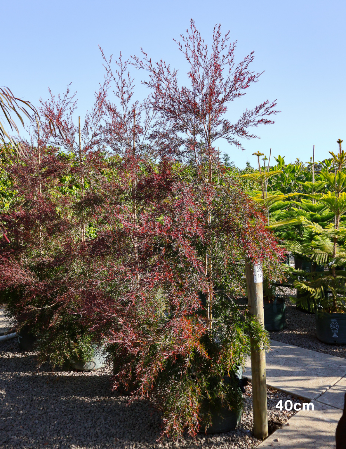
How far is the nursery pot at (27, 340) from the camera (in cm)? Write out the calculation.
Opposite edges: (27, 325), (27, 351)
Physical size ~ 34.7 cm
Size in pixels = 351 - 325 = 26 px
Focal length ~ 330 px
Depth = focal length * physical size / size in pixels = 330 * 34.7 / 26 = 440.4 cm
